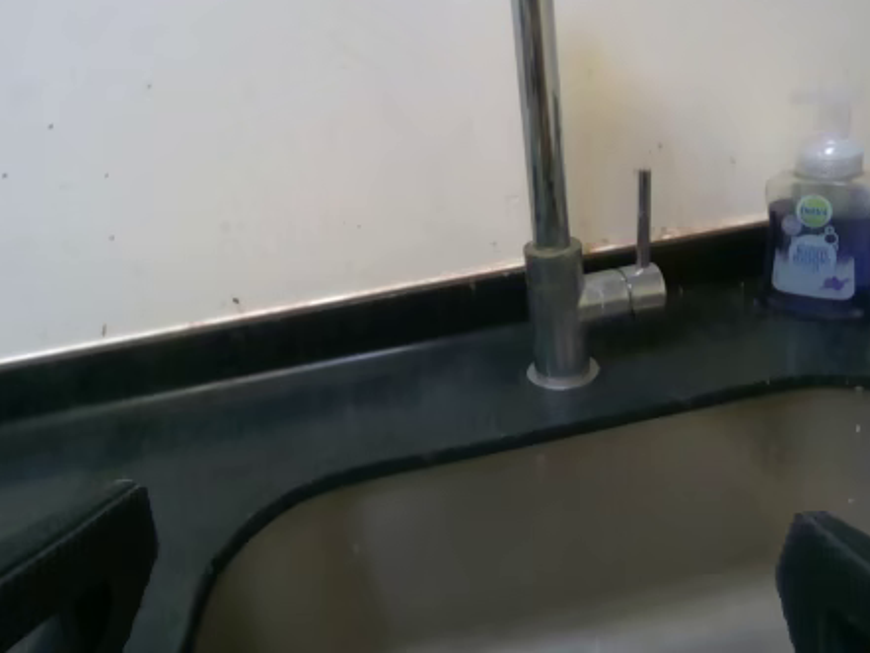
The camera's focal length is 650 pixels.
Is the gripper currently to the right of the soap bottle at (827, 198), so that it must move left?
nope
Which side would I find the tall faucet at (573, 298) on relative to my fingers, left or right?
right
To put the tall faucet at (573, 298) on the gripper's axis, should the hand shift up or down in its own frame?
down
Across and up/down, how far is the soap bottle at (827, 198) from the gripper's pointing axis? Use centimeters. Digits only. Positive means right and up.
[24.7, -7.2]
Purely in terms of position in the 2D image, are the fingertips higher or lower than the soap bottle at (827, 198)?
lower
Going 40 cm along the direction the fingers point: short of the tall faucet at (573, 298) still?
nope
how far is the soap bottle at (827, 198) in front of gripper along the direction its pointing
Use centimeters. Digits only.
36.9
